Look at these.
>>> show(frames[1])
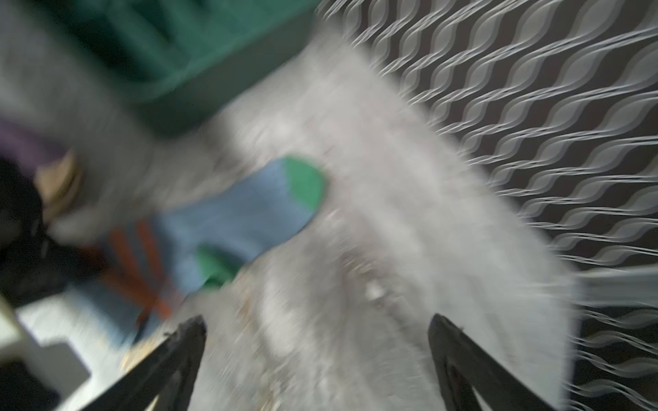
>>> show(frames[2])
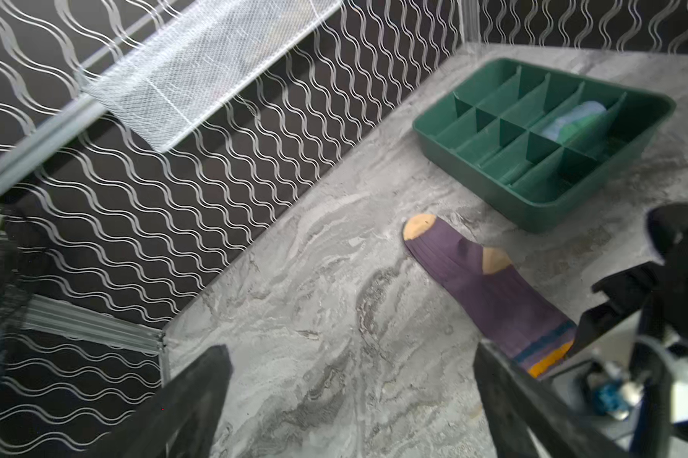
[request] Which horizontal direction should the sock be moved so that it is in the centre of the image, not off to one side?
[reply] left
